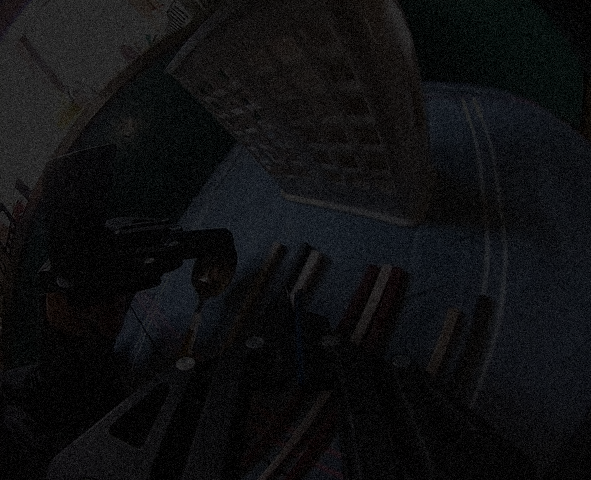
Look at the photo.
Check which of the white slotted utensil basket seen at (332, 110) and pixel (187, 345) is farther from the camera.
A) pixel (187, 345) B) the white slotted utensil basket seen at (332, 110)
A
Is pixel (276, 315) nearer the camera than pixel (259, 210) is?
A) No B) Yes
B
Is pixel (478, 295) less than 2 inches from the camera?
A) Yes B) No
B
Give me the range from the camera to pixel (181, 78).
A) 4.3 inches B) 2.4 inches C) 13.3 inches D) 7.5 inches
A
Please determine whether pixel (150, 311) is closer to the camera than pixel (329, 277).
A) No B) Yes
A
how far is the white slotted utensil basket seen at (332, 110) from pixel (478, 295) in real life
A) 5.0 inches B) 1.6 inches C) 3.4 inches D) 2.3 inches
A
